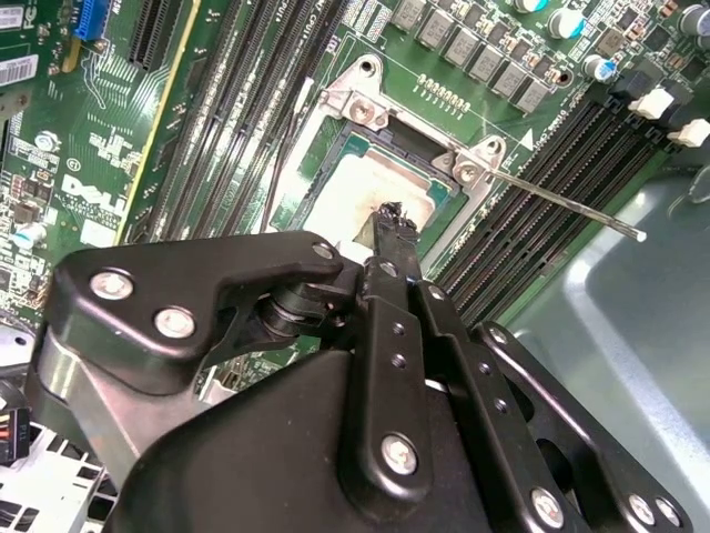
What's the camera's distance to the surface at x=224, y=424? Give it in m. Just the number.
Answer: 0.061
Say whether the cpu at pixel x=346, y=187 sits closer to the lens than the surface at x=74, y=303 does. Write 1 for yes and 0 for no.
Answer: 0
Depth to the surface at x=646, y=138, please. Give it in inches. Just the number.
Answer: 6.3
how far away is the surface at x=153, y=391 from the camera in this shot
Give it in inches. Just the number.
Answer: 2.6
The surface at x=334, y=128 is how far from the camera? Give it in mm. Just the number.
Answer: 163
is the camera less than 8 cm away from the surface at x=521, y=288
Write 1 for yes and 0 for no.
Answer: 0
